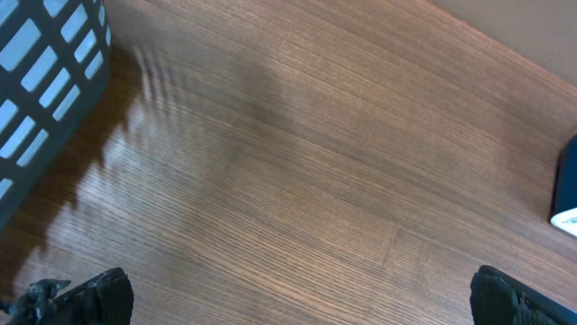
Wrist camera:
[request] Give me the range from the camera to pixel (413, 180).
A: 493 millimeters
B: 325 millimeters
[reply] B
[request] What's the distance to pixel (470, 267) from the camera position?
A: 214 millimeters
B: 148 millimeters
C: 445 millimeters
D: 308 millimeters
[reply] D
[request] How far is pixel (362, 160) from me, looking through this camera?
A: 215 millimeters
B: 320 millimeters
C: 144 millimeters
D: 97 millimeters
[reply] B
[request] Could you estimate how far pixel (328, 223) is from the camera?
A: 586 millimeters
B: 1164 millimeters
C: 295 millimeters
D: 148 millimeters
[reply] C
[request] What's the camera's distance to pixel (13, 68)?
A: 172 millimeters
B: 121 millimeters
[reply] A
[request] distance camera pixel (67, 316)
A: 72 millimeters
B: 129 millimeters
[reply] A
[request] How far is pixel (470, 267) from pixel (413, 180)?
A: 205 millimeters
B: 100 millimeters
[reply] B
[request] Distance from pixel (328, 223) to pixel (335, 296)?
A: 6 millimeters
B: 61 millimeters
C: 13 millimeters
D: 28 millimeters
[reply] B
